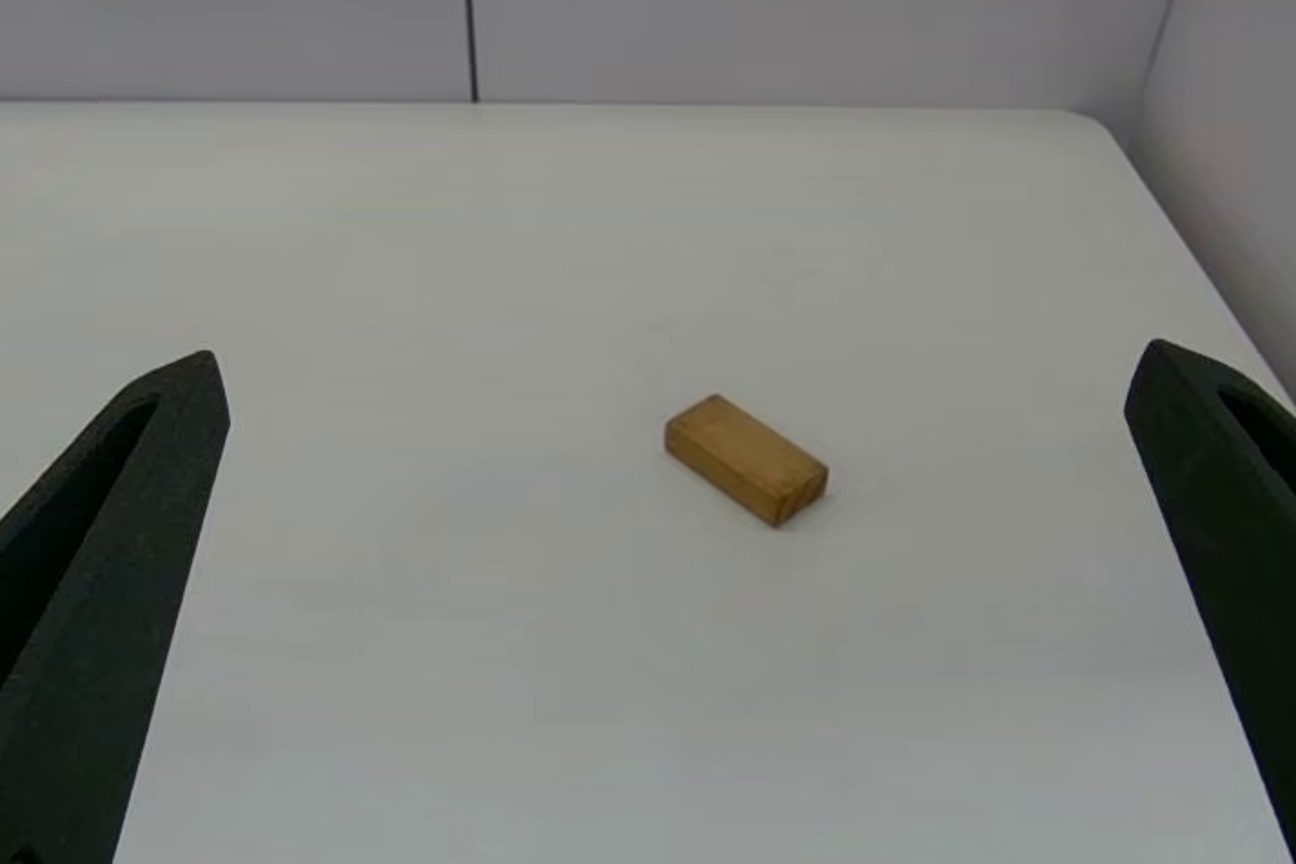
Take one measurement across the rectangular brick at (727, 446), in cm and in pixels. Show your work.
True size ~ 6.2 cm
Opposite edges: (679, 413), (811, 504)
Size in pixels = sqrt((811 - 679)**2 + (504 - 413)**2) = 160 px
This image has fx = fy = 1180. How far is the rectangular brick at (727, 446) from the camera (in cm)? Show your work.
Depth = focal length * true size / size in pixels = 1180 * 6.2 / 160 = 45.7 cm
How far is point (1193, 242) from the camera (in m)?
0.620
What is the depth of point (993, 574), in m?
0.407
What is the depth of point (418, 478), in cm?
44.8
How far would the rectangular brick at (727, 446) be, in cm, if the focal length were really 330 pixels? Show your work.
Depth = focal length * true size / size in pixels = 330 * 6.2 / 160 = 12.8 cm
